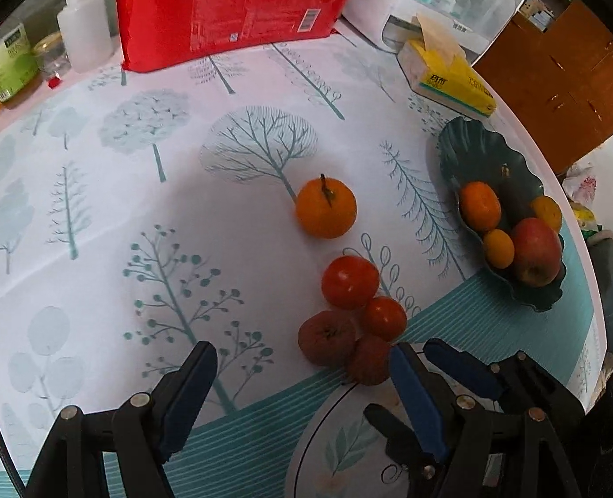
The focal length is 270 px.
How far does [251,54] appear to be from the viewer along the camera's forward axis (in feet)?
0.827

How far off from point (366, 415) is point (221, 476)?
0.315ft

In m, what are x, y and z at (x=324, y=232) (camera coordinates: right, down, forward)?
(0.011, -0.010, 0.167)

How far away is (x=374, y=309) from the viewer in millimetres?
153

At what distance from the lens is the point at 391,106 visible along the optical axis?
0.269 meters

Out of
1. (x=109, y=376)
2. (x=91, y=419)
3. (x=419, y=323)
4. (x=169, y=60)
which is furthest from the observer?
(x=169, y=60)

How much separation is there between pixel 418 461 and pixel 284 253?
0.144 meters

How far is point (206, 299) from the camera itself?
15.3cm

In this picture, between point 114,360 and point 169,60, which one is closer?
point 114,360

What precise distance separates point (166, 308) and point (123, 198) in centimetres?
8.8

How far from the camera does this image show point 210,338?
14.5cm

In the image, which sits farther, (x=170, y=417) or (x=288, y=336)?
(x=288, y=336)

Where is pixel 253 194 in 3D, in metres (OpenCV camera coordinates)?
(-0.037, -0.038, 0.185)

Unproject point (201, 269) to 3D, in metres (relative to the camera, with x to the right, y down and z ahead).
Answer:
(-0.064, 0.012, 0.158)

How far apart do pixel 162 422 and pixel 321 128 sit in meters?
0.235

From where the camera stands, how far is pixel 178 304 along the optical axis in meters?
0.147

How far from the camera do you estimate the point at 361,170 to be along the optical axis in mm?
218

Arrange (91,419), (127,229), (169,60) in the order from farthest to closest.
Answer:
(169,60) → (127,229) → (91,419)

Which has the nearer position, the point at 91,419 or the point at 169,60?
the point at 91,419

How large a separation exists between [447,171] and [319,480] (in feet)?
0.857

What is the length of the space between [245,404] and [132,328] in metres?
0.082

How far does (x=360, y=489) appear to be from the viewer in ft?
0.418

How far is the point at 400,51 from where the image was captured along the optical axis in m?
0.317
